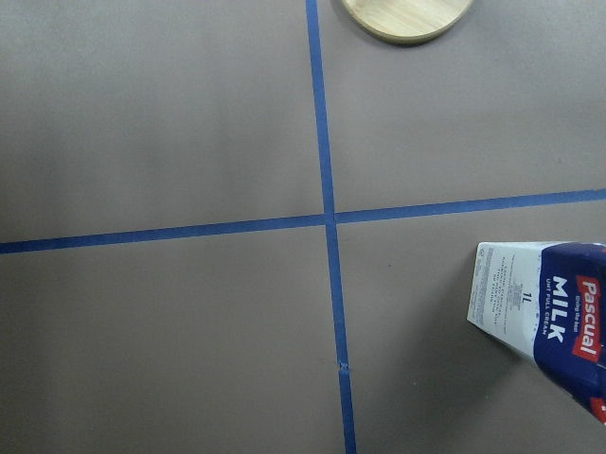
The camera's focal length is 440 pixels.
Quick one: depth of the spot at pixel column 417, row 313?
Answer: about 15.5 in
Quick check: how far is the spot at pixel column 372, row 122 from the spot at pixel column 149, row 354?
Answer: about 11.4 in
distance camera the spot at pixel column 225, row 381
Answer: about 15.7 in
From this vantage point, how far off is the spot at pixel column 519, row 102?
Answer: about 15.2 in
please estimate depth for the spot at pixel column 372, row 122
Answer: about 15.4 in
